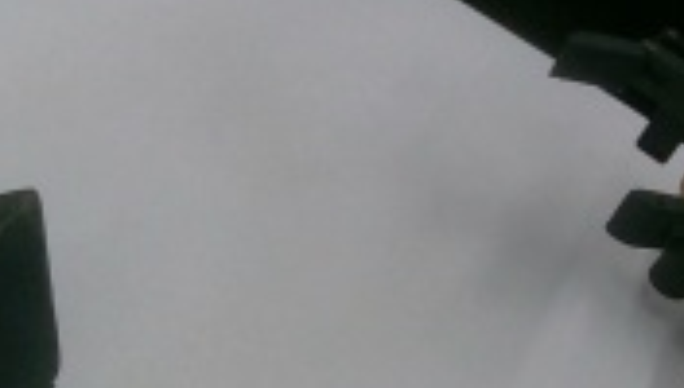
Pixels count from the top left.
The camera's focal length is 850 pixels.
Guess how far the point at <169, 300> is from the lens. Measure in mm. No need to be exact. The camera is 348 mm from the point at <169, 300>.
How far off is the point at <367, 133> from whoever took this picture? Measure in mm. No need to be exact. 473 mm or so.
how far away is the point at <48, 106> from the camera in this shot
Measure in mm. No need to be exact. It's about 402 mm away.
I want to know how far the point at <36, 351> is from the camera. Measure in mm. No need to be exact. About 93 mm from the camera.
